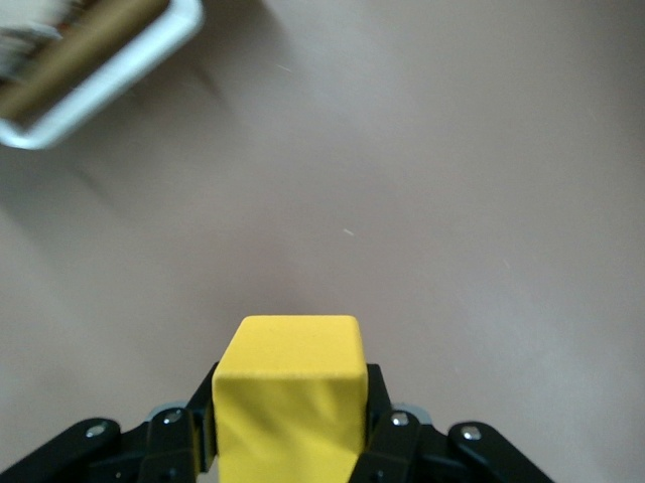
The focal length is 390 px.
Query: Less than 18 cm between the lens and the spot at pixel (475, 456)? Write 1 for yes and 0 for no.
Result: 1
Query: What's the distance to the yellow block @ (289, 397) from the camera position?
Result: About 12.4 cm from the camera.
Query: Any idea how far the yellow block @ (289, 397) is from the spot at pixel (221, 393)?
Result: 2.2 cm
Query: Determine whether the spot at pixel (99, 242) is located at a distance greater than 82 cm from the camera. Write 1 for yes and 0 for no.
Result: 0
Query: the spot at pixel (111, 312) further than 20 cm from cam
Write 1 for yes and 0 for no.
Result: 1
